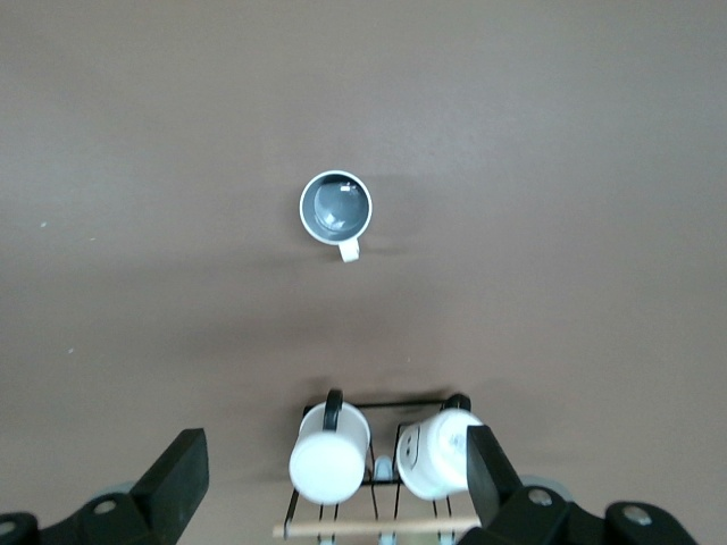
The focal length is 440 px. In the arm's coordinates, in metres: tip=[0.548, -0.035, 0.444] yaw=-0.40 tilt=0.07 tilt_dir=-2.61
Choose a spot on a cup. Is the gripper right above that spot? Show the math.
Cup: at (326, 468)
Spot straight below the gripper: (369, 260)
Gap right in the image ≈ -0.048 m
Gap up in the image ≈ -0.217 m
Image right, in the arm's axes = (cos(yaw), sin(yaw)) = (cos(-0.40), sin(-0.40)) = (0.921, -0.389)
Image up, in the arm's axes = (-sin(yaw), cos(yaw)) = (0.389, 0.921)
Move = gap right · image right + gap up · image up = -0.048 · (0.921, -0.389) + (-0.217) · (0.389, 0.921) = (-0.129, -0.181) m
Goal = tip + move = (0.548, -0.035) + (-0.129, -0.181) = (0.419, -0.216) m
Length of the move = √((-0.129)² + (-0.181)²) = 0.222 m
Lined up (within 0.02 m)? 0.222 ≥ 0.02, so no
